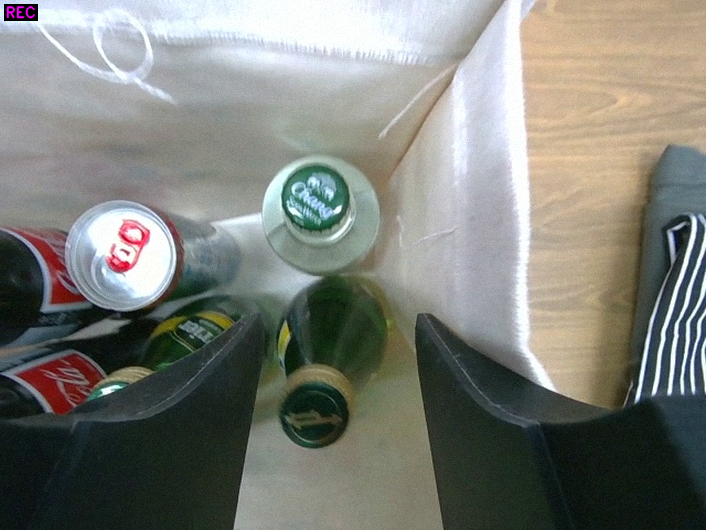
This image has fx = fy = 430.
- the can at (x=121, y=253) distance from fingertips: 12 centimeters
